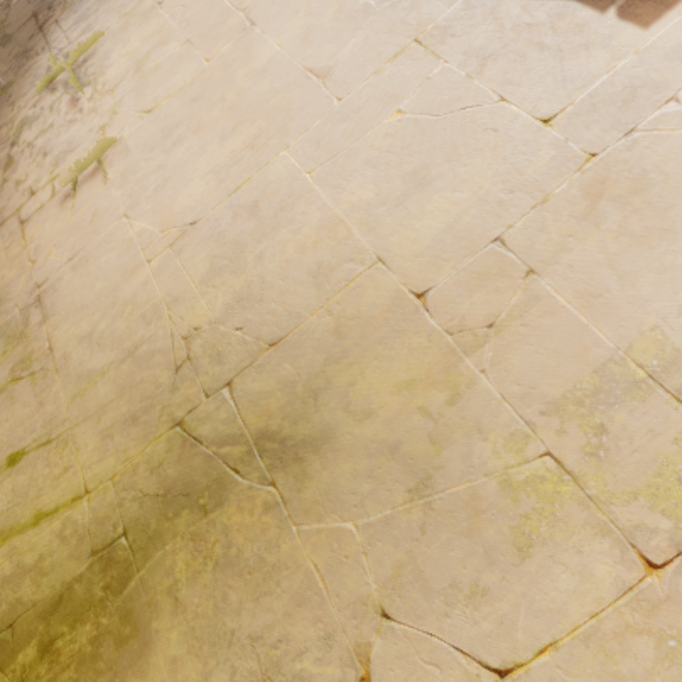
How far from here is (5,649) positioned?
9.25 ft

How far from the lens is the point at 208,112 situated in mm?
3693

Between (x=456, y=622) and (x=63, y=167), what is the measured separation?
13.8 ft

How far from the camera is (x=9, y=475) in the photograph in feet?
10.6

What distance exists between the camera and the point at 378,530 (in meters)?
2.31

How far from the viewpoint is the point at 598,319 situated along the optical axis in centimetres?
225

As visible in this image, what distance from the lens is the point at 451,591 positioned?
2.15m

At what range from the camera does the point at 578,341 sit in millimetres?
2249

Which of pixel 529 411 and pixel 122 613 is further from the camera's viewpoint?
pixel 122 613

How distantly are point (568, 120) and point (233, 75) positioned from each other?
2.39 meters

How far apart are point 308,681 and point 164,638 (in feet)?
2.30

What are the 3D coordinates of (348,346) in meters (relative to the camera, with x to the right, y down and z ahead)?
(0.03, 0.01, 2.63)

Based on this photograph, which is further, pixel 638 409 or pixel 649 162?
pixel 649 162

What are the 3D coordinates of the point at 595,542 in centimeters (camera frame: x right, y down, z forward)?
(86, 67, 203)

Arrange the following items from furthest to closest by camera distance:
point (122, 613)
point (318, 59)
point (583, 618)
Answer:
1. point (318, 59)
2. point (122, 613)
3. point (583, 618)

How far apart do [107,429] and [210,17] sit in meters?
3.38

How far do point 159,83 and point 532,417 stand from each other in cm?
375

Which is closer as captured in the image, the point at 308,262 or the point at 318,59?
the point at 308,262

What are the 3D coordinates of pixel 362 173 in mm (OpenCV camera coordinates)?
(112, -956, 2957)

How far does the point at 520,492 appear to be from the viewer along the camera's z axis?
2.16m

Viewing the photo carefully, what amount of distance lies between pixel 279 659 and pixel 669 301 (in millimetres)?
2061

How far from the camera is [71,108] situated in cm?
449

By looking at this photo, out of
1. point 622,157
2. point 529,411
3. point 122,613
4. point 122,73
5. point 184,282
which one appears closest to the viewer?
point 529,411
